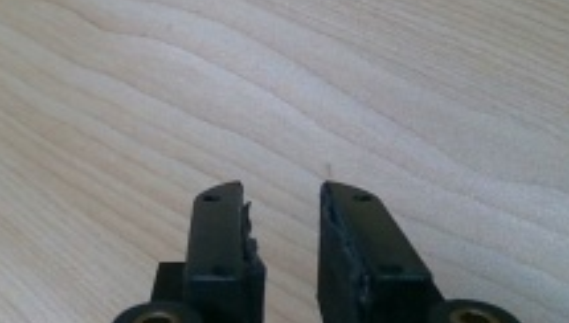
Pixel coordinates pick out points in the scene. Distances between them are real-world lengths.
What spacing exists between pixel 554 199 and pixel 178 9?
0.130 metres

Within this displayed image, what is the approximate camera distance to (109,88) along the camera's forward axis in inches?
7.36

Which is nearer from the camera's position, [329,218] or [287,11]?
[329,218]

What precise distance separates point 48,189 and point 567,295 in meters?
0.148

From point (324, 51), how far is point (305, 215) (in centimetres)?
5.4

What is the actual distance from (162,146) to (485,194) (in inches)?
3.68

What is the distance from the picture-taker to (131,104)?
18.3cm

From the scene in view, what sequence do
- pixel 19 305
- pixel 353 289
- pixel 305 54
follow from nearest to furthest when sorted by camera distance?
pixel 353 289 < pixel 19 305 < pixel 305 54

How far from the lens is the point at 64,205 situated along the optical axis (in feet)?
0.562

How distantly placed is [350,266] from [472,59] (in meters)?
0.113

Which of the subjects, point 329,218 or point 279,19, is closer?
point 329,218

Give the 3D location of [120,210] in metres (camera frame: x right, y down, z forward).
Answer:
(-0.049, 0.015, 0.168)

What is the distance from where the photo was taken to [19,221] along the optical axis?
0.561ft

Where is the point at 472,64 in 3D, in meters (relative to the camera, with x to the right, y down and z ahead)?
(0.054, -0.028, 0.174)

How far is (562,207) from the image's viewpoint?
154 mm

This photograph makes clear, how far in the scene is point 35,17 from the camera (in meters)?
0.204

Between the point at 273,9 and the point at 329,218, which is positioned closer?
the point at 329,218

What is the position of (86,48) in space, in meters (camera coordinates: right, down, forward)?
(-0.069, -0.039, 0.195)

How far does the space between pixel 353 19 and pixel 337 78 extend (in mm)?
21

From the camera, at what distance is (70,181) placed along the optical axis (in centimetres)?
17.5

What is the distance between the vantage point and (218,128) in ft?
0.577

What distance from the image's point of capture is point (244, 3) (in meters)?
0.194

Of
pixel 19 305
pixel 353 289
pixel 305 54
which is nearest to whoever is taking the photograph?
pixel 353 289
